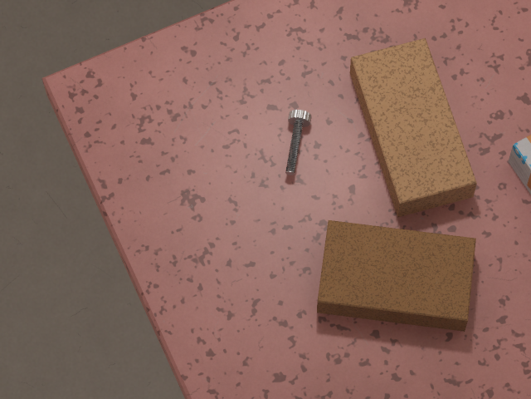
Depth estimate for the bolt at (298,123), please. 42.7 inches
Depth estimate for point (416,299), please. 40.4 inches
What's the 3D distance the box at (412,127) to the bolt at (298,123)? 2.9 inches
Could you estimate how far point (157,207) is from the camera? 42.3 inches
